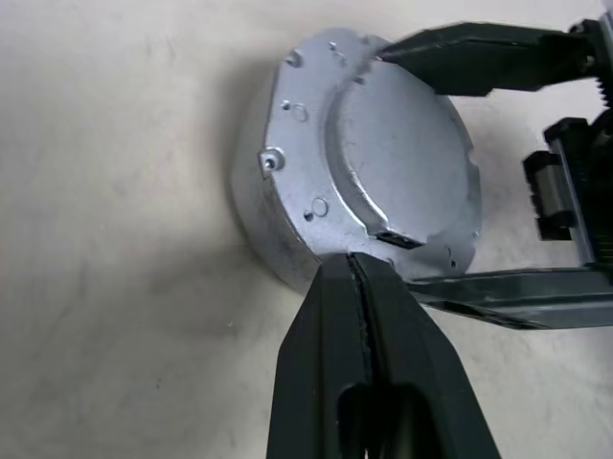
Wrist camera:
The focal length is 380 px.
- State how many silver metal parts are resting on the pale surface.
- There is one silver metal part on the surface.
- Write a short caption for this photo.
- Black gripper fingers around a round metal housing
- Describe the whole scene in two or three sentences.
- A silver-grey, roughly cylindrical metal part with a raised round section and small holes around its rim sits on a pale, lightly marked surface. Black gripper fingers reach in from the right and from the bottom of the view, close to the part.
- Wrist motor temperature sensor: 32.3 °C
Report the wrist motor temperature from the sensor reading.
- 32.3 °C
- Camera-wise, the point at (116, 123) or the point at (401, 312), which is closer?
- The point at (401, 312) is nearer.
